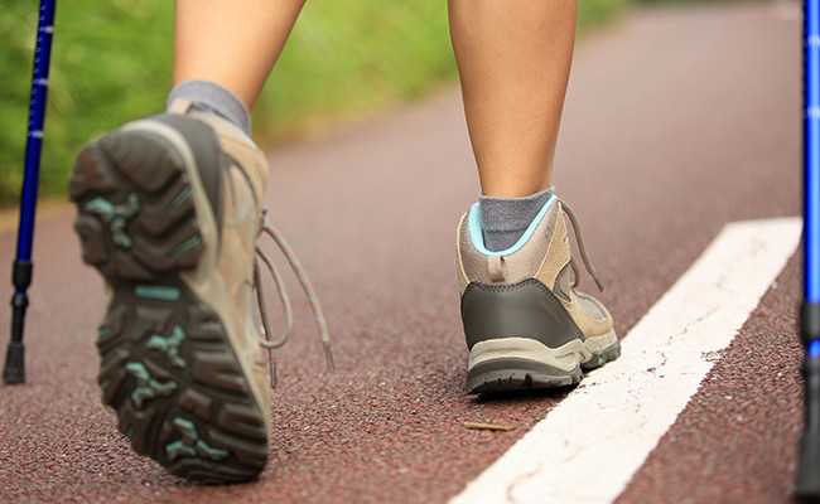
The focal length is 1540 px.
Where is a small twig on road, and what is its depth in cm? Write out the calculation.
Position in the image: (487, 427)
Endpoints: (464, 425), (514, 429)
Size in the image = √((514 − 464)² + (429 − 425)²) = 50 px
Actual size ≈ 4.0 cm
Distance from the camera = focal length × actual size / size in the image = 1540 × 4.0 / 50 = 123.2 cm
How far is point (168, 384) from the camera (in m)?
1.112
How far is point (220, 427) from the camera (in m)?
1.116
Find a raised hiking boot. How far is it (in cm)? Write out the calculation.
Position in the image: (179, 287)
Endpoints: (157, 117), (202, 480)
Size in the image = √((202 − 157)² + (480 − 117)²) = 366 px
Actual size ≈ 26.3 cm
Distance from the camera = focal length × actual size / size in the image = 1540 × 26.3 / 366 = 110.7 cm
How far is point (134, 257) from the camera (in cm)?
109.6
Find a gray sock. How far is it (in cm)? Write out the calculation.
Position in the image: (213, 101)
Endpoints: (178, 85), (250, 119)
Size in the image = √((250 − 178)² + (119 − 85)²) = 80 px
Actual size ≈ 6.2 cm
Distance from the camera = focal length × actual size / size in the image = 1540 × 6.2 / 80 = 119.3 cm
